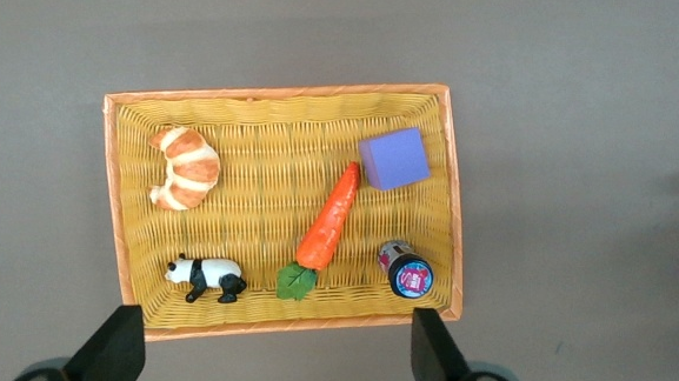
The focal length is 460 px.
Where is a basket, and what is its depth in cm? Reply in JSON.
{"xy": [285, 142], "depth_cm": 57.9}
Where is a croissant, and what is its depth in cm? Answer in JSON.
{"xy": [193, 168], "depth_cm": 52.2}
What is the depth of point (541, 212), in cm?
61.4
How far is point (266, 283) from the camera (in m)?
0.586
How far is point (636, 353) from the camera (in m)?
0.635
